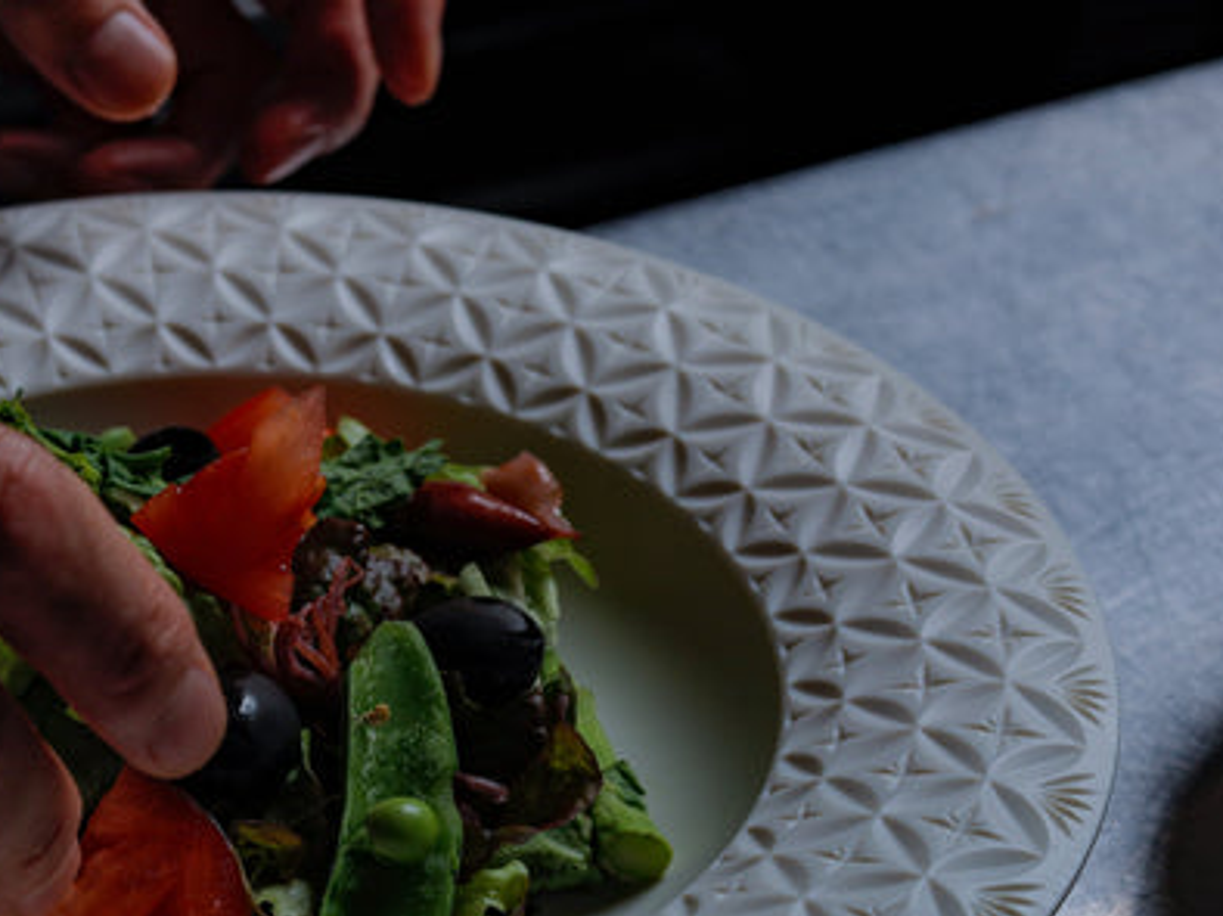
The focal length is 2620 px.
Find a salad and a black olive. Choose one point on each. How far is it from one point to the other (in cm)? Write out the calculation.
Salad: at (318, 749), depth: about 45.8 cm
Black olive: at (249, 743), depth: about 43.2 cm
Difference across the image: about 1.2 cm
Depth difference = 45.8 - 43.2 = 2.6 cm
Total distance = sqrt(difference across the image^2 + depth difference^2) = sqrt(1.2^2 + 2.6^2) = 2.9 cm
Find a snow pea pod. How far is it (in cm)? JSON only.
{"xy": [386, 846], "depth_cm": 41.7}
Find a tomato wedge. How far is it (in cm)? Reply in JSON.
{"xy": [128, 914], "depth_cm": 41.0}
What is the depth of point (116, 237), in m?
0.543
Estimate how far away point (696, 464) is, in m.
0.496
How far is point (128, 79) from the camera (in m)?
0.542
